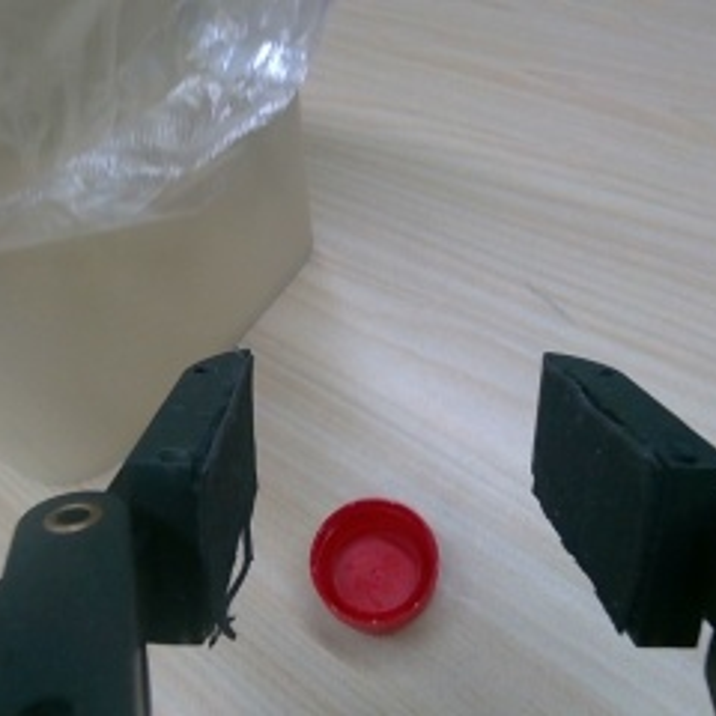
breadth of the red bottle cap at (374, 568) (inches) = 1.3
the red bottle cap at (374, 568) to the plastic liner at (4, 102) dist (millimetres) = 135
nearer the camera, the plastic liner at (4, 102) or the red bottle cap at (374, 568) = plastic liner
